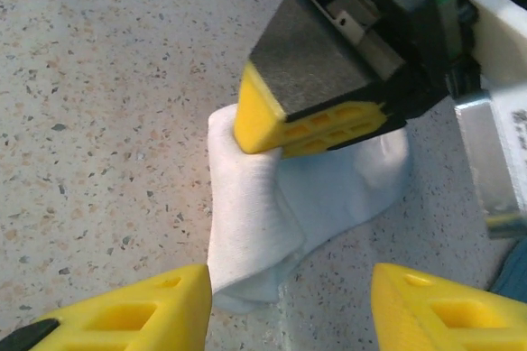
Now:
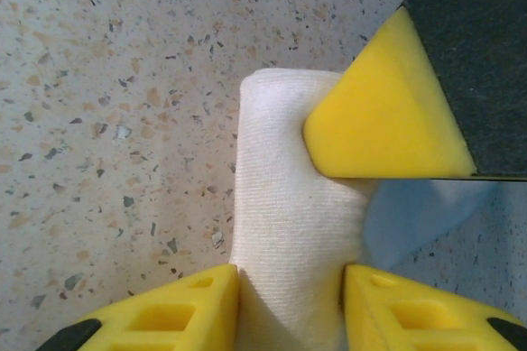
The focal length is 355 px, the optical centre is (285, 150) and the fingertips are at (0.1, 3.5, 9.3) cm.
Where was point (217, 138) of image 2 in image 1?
[195, 152]
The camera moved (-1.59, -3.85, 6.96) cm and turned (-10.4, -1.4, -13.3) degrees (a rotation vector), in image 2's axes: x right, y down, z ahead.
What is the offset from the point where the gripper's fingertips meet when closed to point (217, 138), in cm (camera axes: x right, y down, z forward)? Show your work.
Match in image 1: (195, 152)
Lens distortion: small
With the camera's turn undone = (195, 152) rotated by (10.4, 1.4, 13.3) degrees = (212, 67)
Parallax in y = 67 - 138 = -71 px
Pixels from centre = 67 - 150 = -83 px
Depth = (focal length * move down - pixels from centre * move ahead) / parallax = (355 * (-3.85) - (-83) * 6.96) / (-71) = (-1366.75 - (-577.68)) / (-71) = -789.07 / (-71) = 11.1 cm
Right of the camera = (x - centre x) * depth / focal length = (217 - 285) * 11.1 / 355 = -2.1 cm
Down from the camera = (y - centre y) * depth / focal length = (138 - 150) * 11.1 / 355 = -0.4 cm
From the fingertips = (right, down, depth) - fingertips = (-2.1, -0.4, 11.1) - (0.1, 3.5, 9.3) = (-2.2, -3.9, 1.8) cm
Between the fingers? no
